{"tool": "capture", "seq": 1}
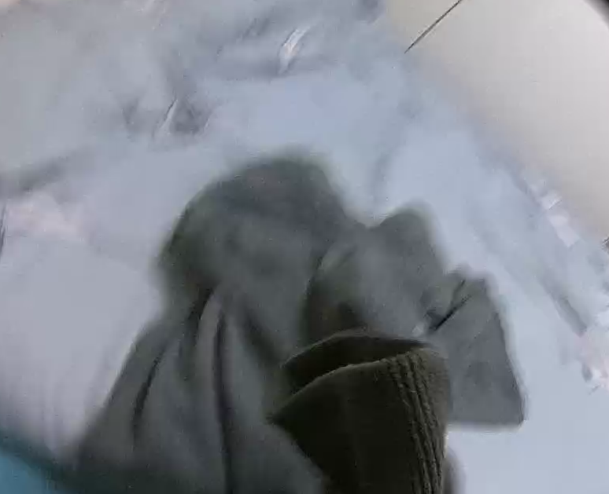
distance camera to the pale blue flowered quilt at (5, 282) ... 10.2 inches
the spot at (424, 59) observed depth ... 51.6 inches
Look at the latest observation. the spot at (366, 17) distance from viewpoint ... 35.7 inches
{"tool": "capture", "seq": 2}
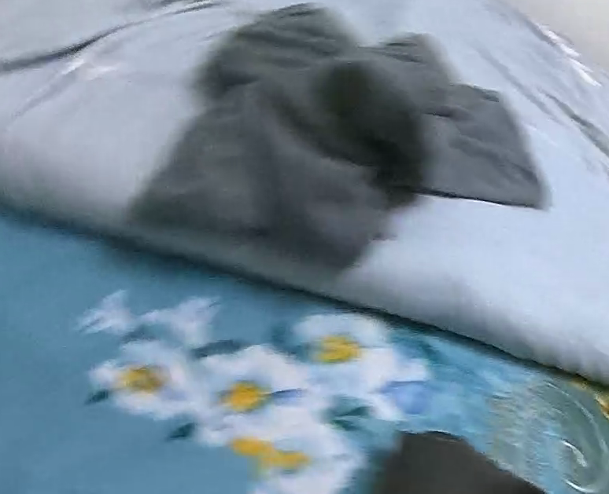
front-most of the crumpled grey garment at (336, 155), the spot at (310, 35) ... The crumpled grey garment at (336, 155)
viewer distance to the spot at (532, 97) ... 27.8 inches
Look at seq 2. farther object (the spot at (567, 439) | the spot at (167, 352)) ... The spot at (567, 439)
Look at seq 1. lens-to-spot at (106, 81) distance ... 15.9 inches
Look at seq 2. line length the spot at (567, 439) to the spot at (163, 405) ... 13.8 inches
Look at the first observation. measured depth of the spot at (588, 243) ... 41.3 inches
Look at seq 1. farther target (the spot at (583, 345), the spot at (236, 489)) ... The spot at (583, 345)
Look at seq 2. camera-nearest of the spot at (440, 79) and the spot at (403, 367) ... The spot at (403, 367)
